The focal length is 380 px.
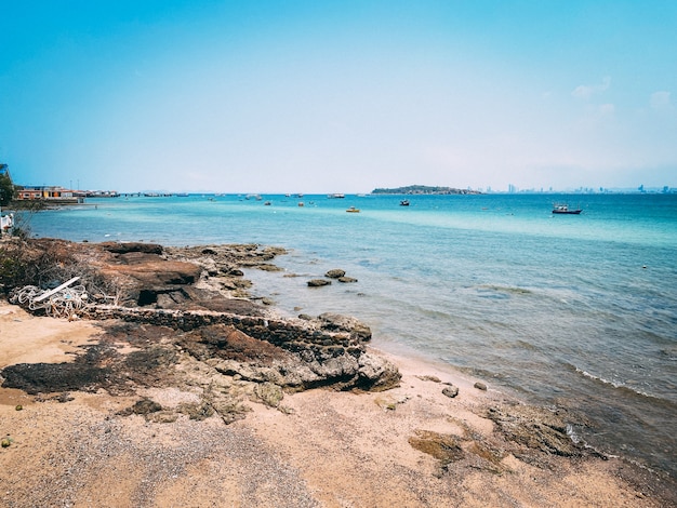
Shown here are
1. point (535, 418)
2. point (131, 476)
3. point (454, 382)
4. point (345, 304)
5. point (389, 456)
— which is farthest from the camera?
point (345, 304)

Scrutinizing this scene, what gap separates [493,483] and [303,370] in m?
5.73

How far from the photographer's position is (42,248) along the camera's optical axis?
18500mm

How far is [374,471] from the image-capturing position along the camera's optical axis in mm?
7945

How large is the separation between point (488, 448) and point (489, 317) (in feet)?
37.2

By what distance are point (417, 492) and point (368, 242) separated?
4218 centimetres

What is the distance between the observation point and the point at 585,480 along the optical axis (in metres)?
8.32

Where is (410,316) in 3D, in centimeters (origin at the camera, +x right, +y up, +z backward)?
(375, -325, -1981)

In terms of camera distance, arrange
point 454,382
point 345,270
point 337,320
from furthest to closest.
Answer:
point 345,270 → point 337,320 → point 454,382

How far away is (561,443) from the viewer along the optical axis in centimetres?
951

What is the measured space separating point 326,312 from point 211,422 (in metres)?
11.1

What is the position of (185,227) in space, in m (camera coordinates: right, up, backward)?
(-26.10, 4.52, -64.75)

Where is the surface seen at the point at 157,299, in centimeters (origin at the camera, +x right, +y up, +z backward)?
(-852, -216, -1786)

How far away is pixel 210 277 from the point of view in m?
24.9

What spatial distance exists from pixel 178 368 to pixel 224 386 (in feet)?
5.71

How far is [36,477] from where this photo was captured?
684cm

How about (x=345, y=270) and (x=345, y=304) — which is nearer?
(x=345, y=304)

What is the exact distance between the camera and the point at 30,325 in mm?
13391

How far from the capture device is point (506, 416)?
1048 cm

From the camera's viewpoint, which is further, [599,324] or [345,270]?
[345,270]

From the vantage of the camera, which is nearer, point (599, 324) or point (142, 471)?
point (142, 471)

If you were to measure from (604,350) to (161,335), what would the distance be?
17168mm

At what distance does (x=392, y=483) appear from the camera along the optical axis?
7625mm
